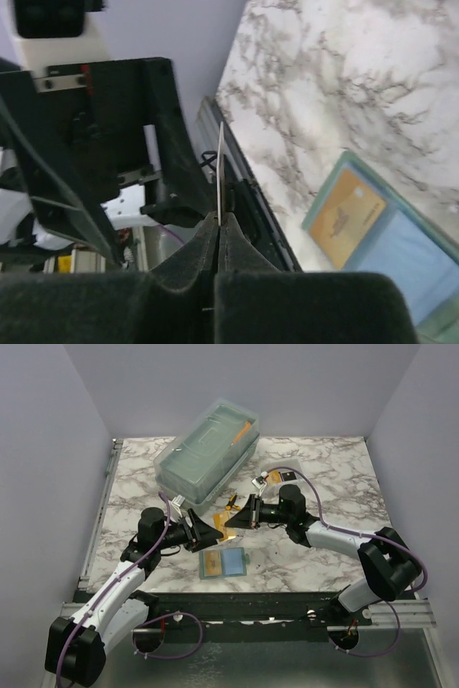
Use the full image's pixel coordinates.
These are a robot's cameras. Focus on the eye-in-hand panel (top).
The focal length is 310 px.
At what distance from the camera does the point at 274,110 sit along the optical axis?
439mm

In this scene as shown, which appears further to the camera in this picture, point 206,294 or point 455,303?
point 455,303

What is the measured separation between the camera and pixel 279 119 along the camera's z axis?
427 millimetres

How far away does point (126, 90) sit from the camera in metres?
0.23

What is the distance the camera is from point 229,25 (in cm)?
61.7

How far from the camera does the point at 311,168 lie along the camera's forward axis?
1.174ft

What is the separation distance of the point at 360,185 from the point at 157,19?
1.615 feet

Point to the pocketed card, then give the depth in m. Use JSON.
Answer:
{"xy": [345, 217], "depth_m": 0.289}

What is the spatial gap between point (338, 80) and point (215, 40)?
1.241 ft

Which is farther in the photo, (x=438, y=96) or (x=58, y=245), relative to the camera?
(x=58, y=245)

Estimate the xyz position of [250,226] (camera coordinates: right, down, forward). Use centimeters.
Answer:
(3.2, 8.4, 46.9)

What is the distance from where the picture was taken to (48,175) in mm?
191

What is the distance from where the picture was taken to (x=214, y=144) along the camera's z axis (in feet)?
2.09

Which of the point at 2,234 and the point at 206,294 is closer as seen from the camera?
the point at 206,294

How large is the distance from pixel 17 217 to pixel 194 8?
0.46 meters

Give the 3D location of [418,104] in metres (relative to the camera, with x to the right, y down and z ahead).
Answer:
(0.152, -0.054, 0.244)

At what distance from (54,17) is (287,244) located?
0.33m

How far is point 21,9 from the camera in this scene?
0.17 meters
